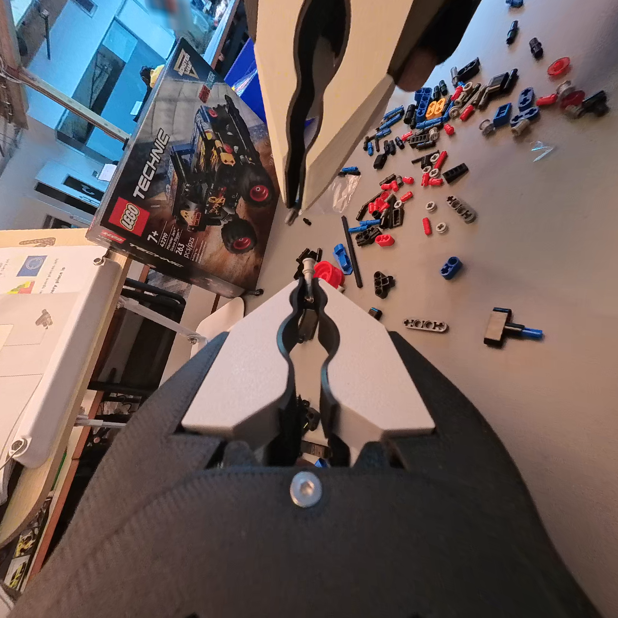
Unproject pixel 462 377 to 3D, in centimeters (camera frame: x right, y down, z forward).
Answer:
(9.5, 4.3, 16.1)

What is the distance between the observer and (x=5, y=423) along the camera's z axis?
8.70 inches

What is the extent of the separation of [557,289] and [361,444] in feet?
0.492

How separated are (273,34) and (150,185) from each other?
0.794ft

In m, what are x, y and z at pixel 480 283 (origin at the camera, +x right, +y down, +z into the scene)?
(0.113, -0.017, 0.170)

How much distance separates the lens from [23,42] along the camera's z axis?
4.197 m

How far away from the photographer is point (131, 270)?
1576 mm

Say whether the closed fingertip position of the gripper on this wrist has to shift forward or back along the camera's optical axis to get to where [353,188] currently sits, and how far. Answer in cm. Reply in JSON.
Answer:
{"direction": "forward", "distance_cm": 14.0}

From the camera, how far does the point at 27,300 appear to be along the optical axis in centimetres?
28.5

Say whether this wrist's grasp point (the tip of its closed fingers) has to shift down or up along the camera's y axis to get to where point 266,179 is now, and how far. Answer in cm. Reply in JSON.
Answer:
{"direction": "up", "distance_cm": 18.6}

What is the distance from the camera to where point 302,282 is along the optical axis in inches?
5.00

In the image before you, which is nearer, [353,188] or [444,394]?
[444,394]

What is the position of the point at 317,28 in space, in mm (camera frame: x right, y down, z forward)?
(4, -116, 108)

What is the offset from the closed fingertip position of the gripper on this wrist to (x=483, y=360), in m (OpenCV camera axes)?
(0.105, 0.046, 0.004)

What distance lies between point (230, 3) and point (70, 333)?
10.452 feet

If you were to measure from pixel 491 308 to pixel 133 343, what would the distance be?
4.765 feet

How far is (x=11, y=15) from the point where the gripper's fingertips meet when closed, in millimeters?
6789

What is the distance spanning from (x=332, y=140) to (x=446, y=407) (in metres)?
0.111

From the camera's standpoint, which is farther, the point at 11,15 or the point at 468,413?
the point at 11,15

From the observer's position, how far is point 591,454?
0.116m

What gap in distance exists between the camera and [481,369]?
155 mm

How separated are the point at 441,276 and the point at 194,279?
31.0 cm

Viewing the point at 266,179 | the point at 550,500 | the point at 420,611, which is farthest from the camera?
the point at 266,179

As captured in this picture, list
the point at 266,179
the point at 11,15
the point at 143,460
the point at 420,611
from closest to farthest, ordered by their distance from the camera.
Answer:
the point at 420,611
the point at 143,460
the point at 266,179
the point at 11,15

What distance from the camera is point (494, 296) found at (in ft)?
0.532

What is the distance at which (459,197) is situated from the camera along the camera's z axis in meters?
0.200
